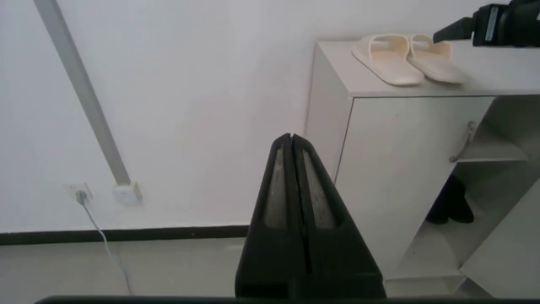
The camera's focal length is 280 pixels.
distance from pixel column 465, row 147 to pixel column 342, row 166?
A. 11.0 cm
B. 38.0 cm
C. 20.5 cm
D. 5.9 cm
C. 20.5 cm
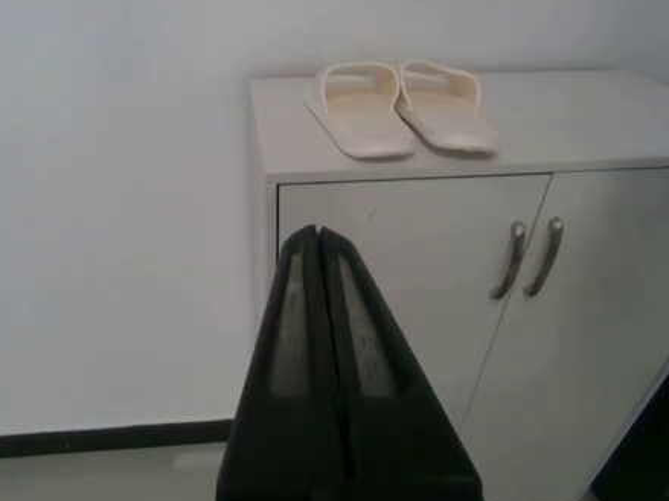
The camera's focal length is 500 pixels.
distance from pixel column 58, row 51 to pixel column 272, row 148?
A. 29.4 cm
B. 12.8 cm
C. 19.4 cm
A. 29.4 cm
